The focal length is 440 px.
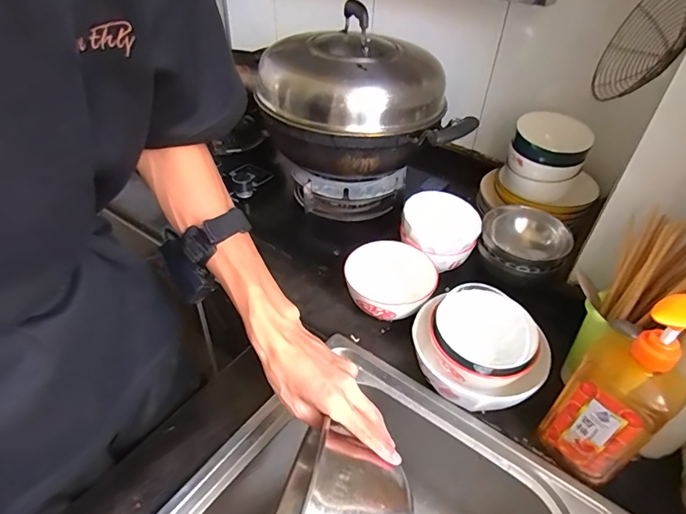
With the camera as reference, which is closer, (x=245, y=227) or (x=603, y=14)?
(x=245, y=227)

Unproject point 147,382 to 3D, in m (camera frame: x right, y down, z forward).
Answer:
(-0.232, 0.149, 0.527)

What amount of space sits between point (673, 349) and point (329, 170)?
0.55 metres

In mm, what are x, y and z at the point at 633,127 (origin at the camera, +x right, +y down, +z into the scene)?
(520, -231, 782)

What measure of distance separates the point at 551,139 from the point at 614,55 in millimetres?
164

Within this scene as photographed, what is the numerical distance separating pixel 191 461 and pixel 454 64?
88.1 cm

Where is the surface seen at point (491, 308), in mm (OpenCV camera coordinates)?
(203, 71, 599)

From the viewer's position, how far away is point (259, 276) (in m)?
0.44

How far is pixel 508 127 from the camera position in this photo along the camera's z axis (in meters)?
0.99

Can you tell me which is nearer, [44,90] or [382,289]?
[44,90]

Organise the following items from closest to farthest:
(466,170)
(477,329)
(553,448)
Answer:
(553,448) < (477,329) < (466,170)

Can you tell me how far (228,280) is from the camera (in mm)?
432

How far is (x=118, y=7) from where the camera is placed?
11.03 inches

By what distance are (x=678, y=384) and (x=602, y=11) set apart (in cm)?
68.3

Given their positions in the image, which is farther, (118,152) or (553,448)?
(553,448)

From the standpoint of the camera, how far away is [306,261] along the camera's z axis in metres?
0.78

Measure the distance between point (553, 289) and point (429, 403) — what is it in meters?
0.29

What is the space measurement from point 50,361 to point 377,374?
387mm

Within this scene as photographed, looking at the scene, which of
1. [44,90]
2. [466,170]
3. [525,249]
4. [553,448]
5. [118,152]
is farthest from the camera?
[466,170]

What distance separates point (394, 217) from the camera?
920 millimetres

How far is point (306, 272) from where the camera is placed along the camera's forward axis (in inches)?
29.97

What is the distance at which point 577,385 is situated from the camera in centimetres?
46.6

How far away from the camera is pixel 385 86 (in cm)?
68.7
